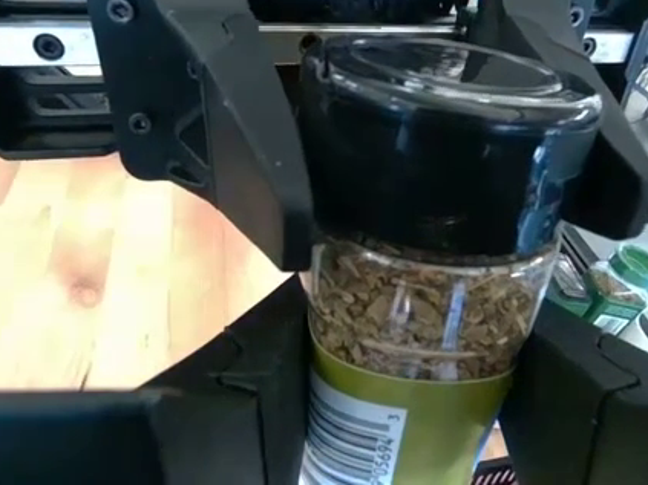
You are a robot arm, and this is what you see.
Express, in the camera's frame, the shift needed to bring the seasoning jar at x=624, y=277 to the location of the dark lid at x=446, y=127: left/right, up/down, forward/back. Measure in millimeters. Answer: left by 219mm, up by 70mm, back by 365mm
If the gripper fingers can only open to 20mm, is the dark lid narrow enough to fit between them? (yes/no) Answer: no
